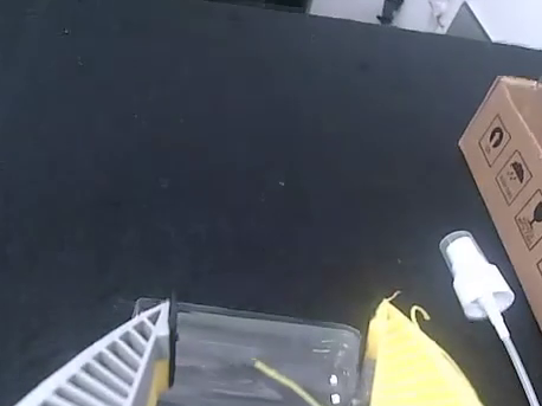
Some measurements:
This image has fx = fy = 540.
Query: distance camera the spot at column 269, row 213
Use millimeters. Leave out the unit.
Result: 288
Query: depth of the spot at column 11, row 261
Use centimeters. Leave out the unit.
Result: 23.1
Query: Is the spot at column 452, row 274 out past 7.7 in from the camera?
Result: Yes.
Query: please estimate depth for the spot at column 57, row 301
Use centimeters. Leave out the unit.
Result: 22.4
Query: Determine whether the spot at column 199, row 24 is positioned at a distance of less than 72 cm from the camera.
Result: Yes.
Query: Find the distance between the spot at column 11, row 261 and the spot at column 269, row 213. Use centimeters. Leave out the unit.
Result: 12.9
